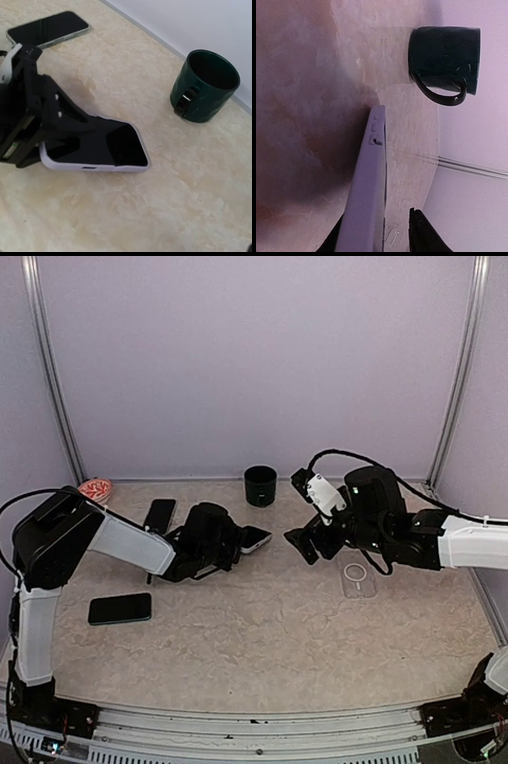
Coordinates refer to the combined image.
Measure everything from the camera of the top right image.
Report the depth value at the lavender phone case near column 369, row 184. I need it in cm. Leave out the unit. 8.1
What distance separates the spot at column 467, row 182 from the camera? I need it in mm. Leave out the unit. 687
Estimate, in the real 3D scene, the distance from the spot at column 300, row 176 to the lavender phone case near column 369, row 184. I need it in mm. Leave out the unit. 48
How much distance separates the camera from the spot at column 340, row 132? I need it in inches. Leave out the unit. 5.1
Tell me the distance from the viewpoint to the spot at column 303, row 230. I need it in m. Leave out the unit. 0.107
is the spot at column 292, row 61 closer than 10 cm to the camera yes
